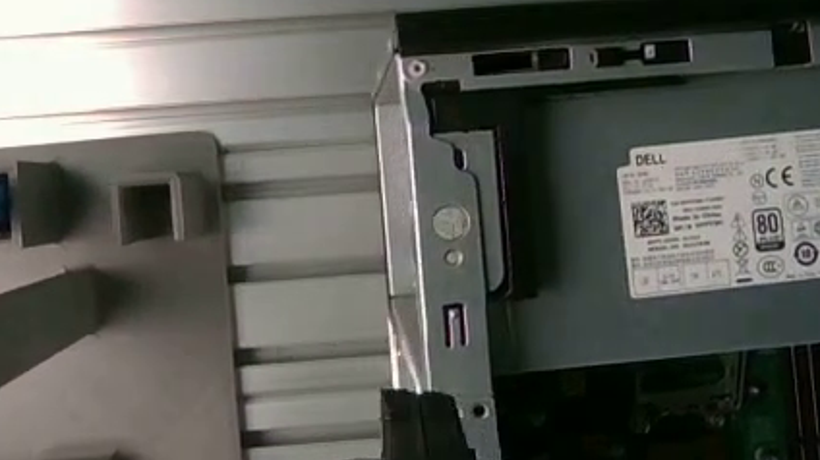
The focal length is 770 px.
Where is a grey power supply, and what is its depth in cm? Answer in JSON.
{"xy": [718, 238], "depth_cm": 21.7}
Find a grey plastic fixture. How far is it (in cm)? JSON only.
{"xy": [169, 354], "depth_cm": 36.2}
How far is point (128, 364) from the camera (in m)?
0.361
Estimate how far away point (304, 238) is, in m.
0.371
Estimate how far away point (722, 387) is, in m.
0.346
